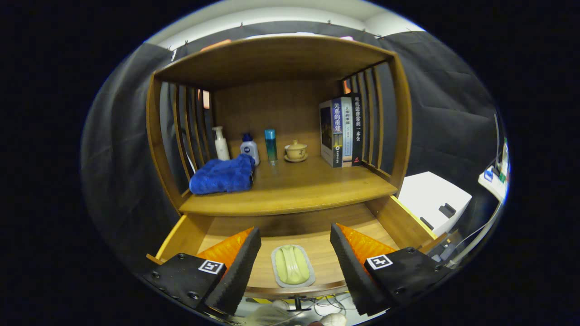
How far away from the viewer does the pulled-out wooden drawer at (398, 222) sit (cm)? 25.6 cm
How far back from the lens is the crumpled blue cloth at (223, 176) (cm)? 32.7 cm
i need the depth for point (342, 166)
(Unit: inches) 18.3 in
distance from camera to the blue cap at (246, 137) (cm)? 49.6 cm
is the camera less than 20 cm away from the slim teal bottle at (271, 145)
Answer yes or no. No
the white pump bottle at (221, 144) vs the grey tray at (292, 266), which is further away The white pump bottle
